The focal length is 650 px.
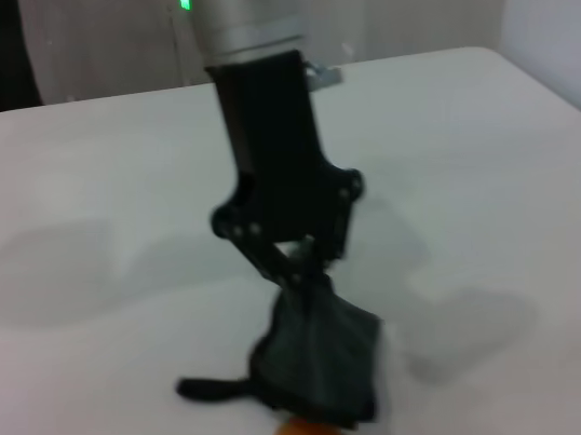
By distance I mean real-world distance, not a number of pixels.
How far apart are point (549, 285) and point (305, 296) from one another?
0.20m

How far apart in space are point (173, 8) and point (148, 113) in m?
1.21

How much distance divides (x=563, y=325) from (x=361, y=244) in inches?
5.94

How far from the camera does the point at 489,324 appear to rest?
425 millimetres

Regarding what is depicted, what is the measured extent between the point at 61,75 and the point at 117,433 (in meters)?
1.69

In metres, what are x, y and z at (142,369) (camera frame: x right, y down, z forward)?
(-0.093, 0.095, 0.409)

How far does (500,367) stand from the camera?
1.301ft

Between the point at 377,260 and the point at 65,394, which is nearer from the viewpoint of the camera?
the point at 65,394

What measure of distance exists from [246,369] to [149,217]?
189 millimetres

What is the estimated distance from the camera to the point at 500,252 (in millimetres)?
482

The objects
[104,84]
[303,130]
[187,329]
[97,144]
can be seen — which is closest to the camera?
[303,130]

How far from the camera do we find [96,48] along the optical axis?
1.83 meters

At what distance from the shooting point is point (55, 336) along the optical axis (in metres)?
0.43

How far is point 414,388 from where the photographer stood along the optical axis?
1.268ft

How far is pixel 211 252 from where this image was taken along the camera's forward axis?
0.50m

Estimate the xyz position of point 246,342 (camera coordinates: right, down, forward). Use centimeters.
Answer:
(-2.8, 8.1, 42.1)

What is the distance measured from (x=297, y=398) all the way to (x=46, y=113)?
1.581 ft

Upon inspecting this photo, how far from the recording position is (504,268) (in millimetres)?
468

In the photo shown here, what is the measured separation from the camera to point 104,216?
1.783 ft

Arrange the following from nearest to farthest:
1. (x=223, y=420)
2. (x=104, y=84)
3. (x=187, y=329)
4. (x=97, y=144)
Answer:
(x=223, y=420)
(x=187, y=329)
(x=97, y=144)
(x=104, y=84)

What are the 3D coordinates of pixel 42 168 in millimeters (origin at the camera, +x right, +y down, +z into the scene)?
(-227, -44, 608)

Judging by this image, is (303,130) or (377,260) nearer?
(303,130)

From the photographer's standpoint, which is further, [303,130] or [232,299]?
[232,299]
